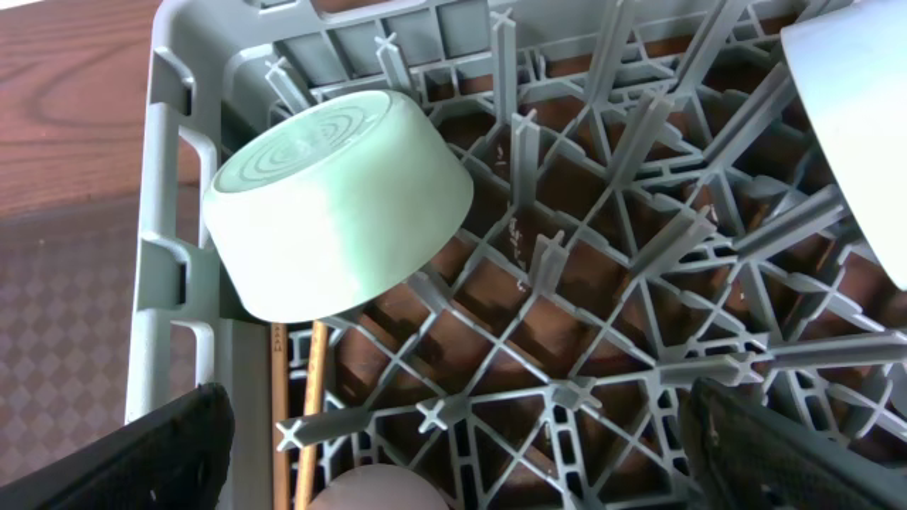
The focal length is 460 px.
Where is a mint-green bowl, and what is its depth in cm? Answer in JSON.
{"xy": [333, 200], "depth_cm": 16.2}
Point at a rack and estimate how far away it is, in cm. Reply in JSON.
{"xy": [163, 213], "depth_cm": 19.3}
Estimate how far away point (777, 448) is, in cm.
6.6
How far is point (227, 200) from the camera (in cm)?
17.2
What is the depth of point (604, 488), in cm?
21.7
